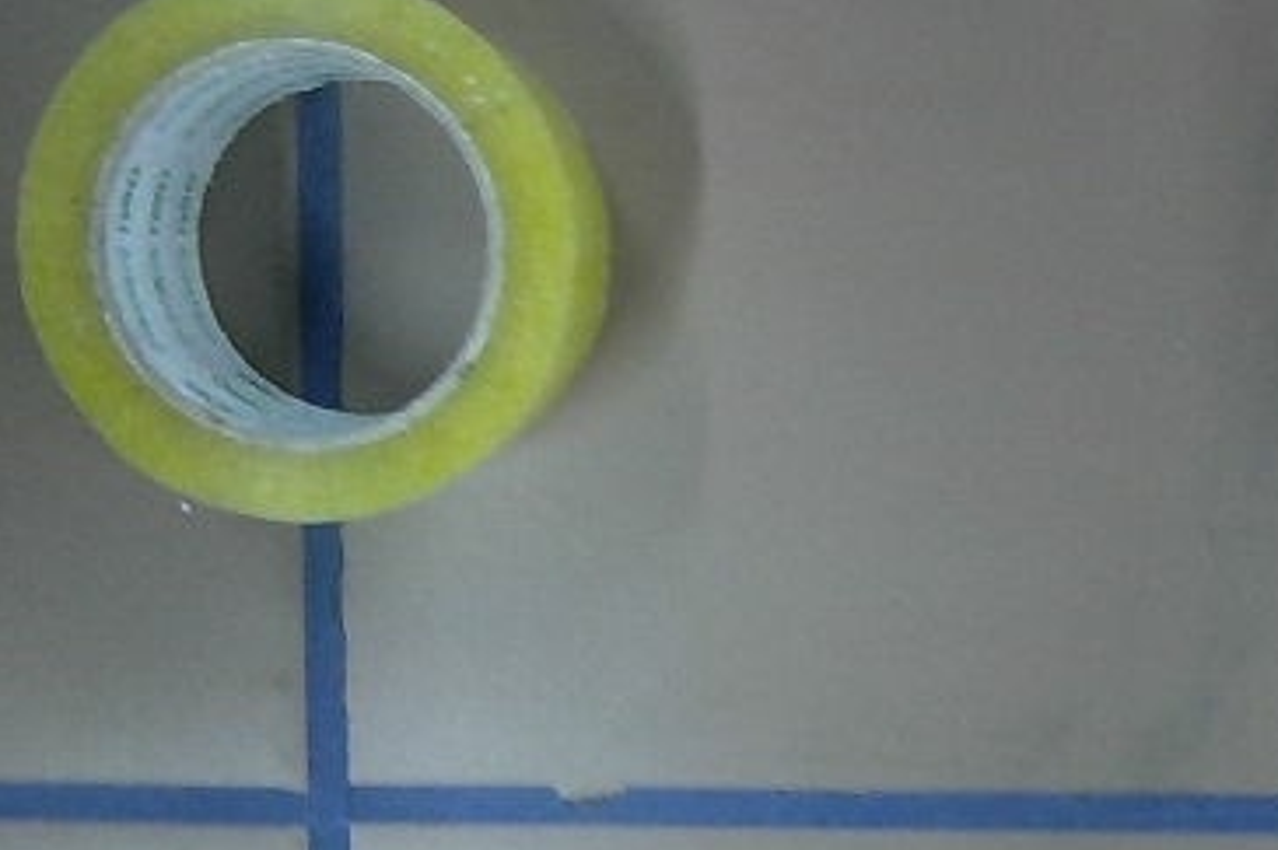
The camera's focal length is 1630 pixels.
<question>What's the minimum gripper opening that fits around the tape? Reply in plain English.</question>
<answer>Close to 111 millimetres.</answer>
